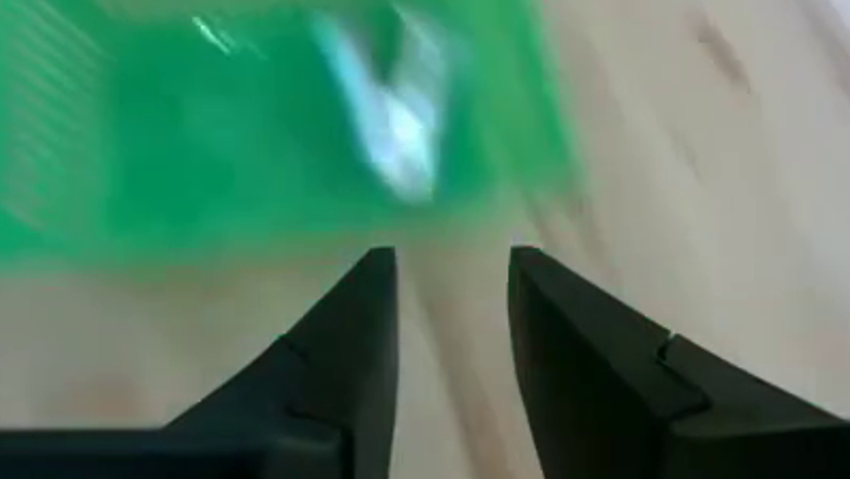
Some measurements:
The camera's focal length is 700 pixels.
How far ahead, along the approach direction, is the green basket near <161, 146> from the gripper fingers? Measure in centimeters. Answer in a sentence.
Depth-wise, along the approach, the green basket near <161, 146> lies in front of the fingers by 12.7 cm.
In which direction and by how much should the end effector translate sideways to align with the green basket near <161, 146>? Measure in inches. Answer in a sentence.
To line the gripper up with the green basket near <161, 146>, it needs to move 3.7 in to the left.
